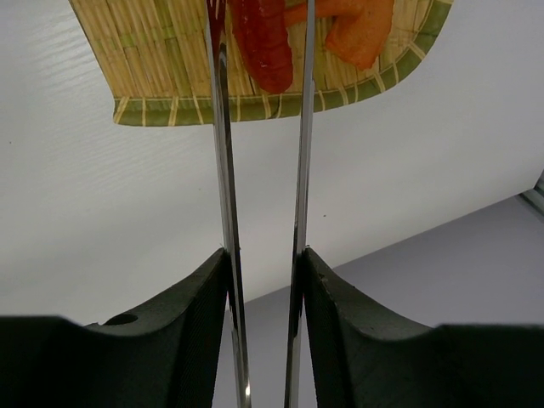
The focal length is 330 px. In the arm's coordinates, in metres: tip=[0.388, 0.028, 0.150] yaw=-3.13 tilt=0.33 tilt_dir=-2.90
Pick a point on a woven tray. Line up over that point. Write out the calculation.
Woven tray: at (148, 42)
Spot straight below the gripper: (206, 108)
Offset right in the picture ~ -0.028 m
Offset up in the picture ~ 0.054 m
Picture right, in the arm's axes = (cos(yaw), sin(yaw)) = (cos(-3.13), sin(-3.13)) = (-1.000, -0.012)
Picture up, in the arm's axes = (-sin(yaw), cos(yaw)) = (0.012, -1.000)
Move = offset right * picture right + offset up * picture up = -0.028 * (-1.000, -0.012) + 0.054 * (0.012, -1.000) = (0.029, -0.054) m
Goal = tip + move = (0.388, 0.028) + (0.029, -0.054) = (0.417, -0.026) m
Length of the move = sqrt(0.029**2 + (-0.054)**2) = 0.061 m
Already lined up (within 0.02 m)? 0.061 >= 0.02, so no
